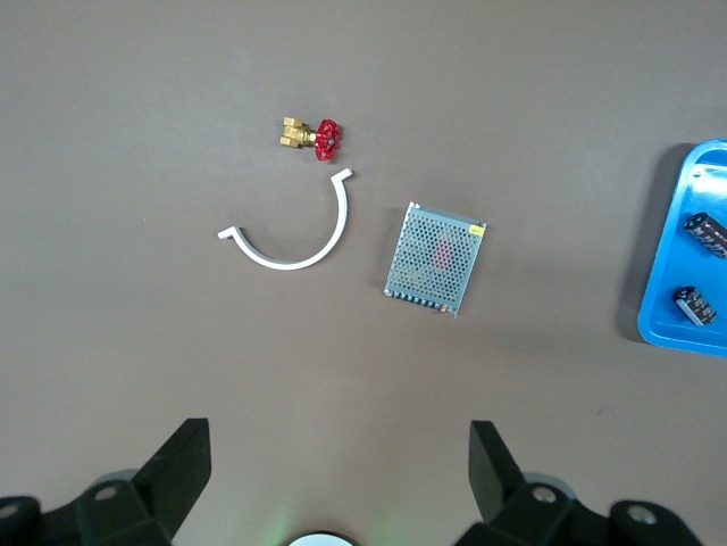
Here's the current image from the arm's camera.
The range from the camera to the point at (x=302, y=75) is 57 cm.
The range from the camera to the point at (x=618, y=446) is 64 cm.
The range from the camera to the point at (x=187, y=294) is 64 cm.
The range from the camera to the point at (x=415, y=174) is 58 cm.
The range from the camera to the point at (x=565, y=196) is 57 cm.
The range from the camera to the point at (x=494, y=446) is 13 cm.
